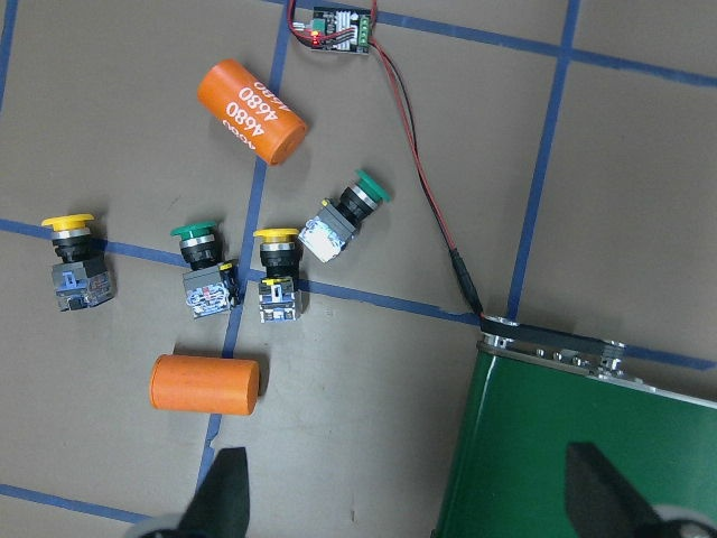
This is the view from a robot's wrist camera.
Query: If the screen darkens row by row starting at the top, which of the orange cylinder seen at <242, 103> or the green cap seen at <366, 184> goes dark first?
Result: The orange cylinder.
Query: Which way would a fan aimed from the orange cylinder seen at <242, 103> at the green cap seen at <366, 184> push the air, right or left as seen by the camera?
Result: Right.
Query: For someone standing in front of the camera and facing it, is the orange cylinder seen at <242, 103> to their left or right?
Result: Right.
